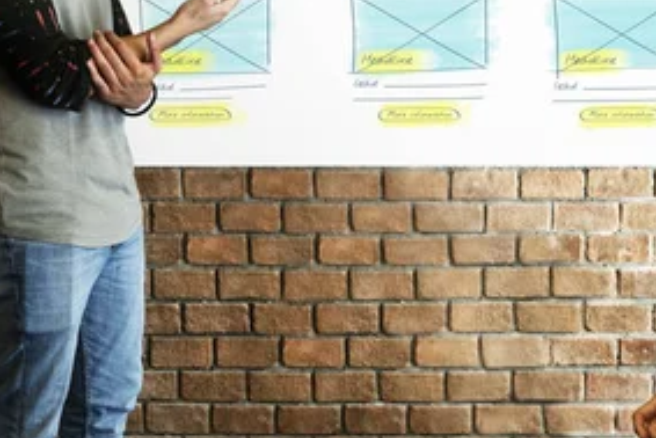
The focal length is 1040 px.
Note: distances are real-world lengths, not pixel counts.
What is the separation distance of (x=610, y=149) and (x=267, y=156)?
0.93 m

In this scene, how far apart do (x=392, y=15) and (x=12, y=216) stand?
119 cm

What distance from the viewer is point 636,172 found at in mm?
2856

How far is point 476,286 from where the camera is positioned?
2.87m

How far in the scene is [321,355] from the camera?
2.86 m

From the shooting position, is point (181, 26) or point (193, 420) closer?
point (181, 26)

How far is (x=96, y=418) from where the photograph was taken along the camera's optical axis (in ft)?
7.64

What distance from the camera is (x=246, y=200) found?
2.79 m

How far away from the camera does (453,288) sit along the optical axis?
2.86 meters

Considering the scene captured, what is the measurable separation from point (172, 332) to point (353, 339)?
0.49 metres

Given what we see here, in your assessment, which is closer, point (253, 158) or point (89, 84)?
point (89, 84)

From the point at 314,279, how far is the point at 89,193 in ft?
2.81

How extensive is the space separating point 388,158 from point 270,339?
23.0 inches

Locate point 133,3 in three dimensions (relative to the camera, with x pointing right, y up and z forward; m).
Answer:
(-0.52, 0.57, 2.71)

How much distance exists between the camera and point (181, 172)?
2.77 metres

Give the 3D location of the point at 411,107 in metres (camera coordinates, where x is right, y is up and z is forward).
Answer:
(0.22, 0.30, 2.79)

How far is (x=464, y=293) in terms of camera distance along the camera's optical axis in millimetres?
2865

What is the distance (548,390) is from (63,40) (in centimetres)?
166

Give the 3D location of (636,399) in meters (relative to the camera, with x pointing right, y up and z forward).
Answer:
(0.84, -0.49, 2.94)

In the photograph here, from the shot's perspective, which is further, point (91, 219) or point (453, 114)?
point (453, 114)

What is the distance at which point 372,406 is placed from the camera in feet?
9.51
